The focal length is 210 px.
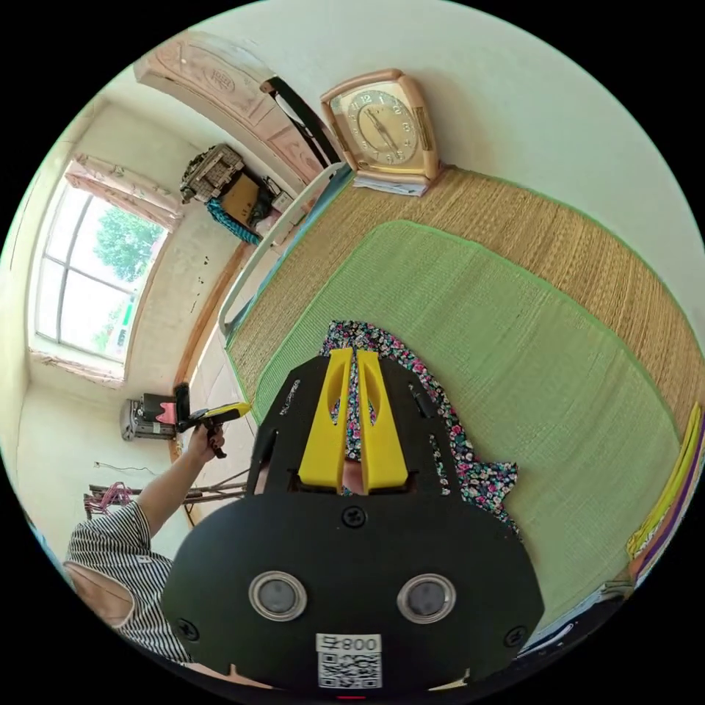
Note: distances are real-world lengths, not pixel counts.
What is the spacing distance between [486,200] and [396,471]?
20.22 inches

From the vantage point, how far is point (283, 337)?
0.503 meters

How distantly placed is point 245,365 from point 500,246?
2.244ft

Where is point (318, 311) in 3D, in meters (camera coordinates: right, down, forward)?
(-0.084, -0.107, 0.459)

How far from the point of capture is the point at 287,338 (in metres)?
0.493

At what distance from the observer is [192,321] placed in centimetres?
237.1

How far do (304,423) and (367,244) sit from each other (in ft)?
1.504

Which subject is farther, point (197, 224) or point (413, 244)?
point (197, 224)

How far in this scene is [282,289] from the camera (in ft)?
1.821

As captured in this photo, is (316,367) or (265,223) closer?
(316,367)

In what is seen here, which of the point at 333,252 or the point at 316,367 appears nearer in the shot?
the point at 316,367

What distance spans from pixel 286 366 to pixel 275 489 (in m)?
0.441

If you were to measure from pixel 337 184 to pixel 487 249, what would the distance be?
55.3 cm

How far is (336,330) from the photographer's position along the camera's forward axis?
16.02 inches

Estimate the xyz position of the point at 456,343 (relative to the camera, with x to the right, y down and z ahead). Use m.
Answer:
(0.155, -0.024, 0.294)

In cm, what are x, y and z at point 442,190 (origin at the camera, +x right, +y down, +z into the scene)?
(20.4, -39.3, 36.4)

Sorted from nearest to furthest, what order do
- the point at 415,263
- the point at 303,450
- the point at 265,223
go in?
the point at 303,450 → the point at 415,263 → the point at 265,223

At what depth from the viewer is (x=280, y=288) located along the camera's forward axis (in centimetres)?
56.0

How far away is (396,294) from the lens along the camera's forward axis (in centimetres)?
36.5

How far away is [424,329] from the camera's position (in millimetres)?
326

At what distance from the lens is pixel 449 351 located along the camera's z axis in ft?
0.974

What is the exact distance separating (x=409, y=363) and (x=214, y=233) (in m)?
2.894

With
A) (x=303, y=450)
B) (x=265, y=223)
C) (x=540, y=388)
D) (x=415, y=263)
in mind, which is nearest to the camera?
(x=303, y=450)
